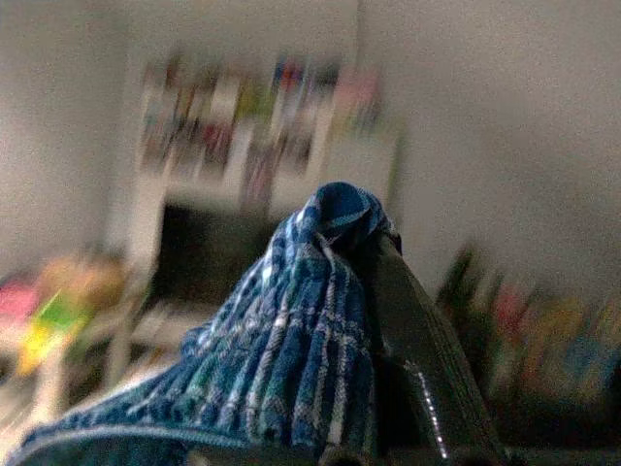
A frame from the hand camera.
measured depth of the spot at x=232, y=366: 0.068 m
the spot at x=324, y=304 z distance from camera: 0.069 m
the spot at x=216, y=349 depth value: 0.072 m
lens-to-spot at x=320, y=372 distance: 0.063 m
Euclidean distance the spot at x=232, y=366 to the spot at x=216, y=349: 0.006 m
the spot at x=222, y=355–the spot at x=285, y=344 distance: 0.012 m
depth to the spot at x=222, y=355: 0.070 m
